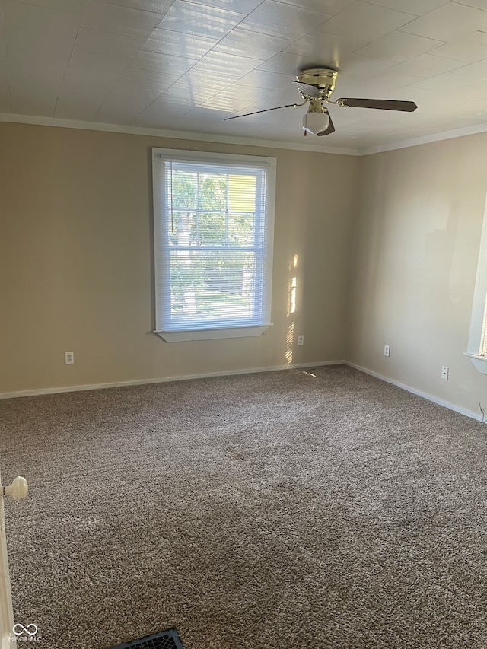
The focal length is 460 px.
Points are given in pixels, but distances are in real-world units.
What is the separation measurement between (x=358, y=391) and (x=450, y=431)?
1020 mm

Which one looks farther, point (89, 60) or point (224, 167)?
point (224, 167)

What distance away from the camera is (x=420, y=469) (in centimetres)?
298

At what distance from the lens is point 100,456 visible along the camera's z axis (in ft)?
9.97

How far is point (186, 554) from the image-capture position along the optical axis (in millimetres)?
2143

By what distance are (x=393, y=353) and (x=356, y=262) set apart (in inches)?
43.3

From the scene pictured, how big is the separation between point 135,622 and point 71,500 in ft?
3.15

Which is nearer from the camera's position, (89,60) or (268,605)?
(268,605)

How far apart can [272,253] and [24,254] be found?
2.32 metres

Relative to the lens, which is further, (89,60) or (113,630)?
(89,60)

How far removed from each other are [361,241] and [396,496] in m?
3.04

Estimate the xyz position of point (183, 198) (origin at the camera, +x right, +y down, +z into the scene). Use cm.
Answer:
(-56, -117, 429)

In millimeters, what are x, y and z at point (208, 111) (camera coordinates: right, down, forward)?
(-263, -1584, 3432)

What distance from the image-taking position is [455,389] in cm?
400

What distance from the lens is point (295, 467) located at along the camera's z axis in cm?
296

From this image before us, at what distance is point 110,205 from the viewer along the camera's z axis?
13.4 feet

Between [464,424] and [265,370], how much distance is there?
2023 mm

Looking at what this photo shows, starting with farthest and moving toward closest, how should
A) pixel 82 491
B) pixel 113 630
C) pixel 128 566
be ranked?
1. pixel 82 491
2. pixel 128 566
3. pixel 113 630

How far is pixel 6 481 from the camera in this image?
269 cm

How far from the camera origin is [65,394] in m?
4.13

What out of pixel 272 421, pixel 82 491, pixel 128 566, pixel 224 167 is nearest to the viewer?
pixel 128 566

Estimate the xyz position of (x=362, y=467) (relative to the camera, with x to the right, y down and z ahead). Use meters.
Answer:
(0.77, 0.93, 2.99)

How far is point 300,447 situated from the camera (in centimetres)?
324
